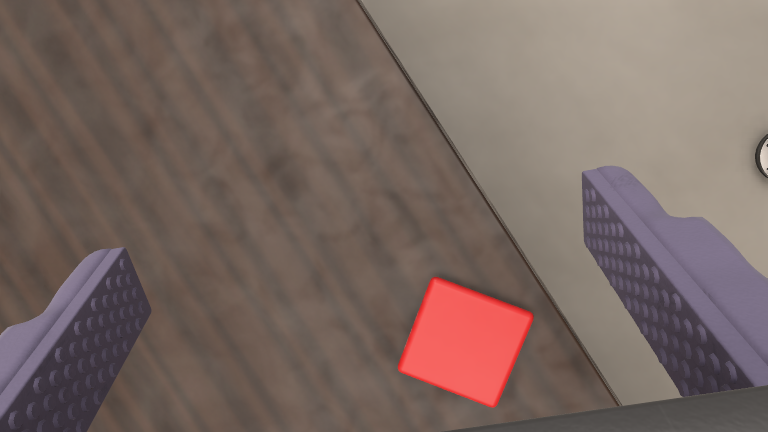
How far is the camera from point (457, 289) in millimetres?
391

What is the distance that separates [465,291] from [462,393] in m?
0.07

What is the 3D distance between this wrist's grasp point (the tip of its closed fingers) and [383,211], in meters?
0.24

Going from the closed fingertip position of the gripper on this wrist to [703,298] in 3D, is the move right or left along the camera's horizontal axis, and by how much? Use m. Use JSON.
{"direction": "right", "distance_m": 0.057}

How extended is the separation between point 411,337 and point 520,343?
70 millimetres

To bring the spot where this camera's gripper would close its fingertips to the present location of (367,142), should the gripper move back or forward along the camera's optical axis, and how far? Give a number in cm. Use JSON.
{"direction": "forward", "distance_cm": 23.8}

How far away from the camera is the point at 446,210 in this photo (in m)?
0.39

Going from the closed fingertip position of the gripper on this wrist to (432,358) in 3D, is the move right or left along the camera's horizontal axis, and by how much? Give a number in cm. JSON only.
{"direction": "right", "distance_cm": 3.8}

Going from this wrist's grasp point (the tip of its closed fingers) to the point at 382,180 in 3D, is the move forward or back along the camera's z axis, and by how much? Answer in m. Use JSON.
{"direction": "forward", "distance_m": 0.241}

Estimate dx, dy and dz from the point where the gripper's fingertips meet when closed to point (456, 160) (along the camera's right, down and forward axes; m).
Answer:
(0.052, -0.042, 0.233)

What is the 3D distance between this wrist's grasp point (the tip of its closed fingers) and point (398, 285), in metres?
0.26

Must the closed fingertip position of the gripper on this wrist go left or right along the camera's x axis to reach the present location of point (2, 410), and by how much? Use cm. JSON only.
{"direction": "left", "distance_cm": 5.6}

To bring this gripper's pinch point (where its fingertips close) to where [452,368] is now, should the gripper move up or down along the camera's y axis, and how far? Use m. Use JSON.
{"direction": "down", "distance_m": 0.092}

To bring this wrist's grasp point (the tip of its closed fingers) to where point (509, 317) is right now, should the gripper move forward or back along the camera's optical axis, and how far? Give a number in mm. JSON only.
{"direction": "forward", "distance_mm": 237}

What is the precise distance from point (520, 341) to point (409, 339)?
0.233 feet

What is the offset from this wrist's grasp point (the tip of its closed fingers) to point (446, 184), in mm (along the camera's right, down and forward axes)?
(46, -27, 236)

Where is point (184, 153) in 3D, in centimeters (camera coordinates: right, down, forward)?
(-13.2, -4.1, 40.7)

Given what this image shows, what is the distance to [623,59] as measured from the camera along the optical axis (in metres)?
1.09

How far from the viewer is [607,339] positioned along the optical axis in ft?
3.87

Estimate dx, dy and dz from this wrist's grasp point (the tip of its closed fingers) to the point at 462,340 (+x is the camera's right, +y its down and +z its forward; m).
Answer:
(0.057, 0.073, 0.243)
